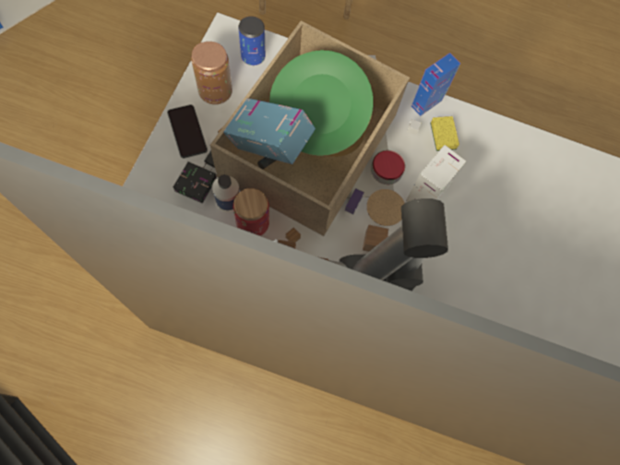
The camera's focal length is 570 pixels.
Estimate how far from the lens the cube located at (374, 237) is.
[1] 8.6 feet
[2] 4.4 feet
[2]
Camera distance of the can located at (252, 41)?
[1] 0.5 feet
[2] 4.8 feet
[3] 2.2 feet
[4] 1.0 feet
[2]
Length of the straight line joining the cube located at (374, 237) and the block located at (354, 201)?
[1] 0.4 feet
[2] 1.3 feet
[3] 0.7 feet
[1]
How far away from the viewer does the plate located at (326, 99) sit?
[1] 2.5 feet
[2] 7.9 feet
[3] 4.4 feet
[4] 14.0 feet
[3]
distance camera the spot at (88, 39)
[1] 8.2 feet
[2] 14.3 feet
[1]
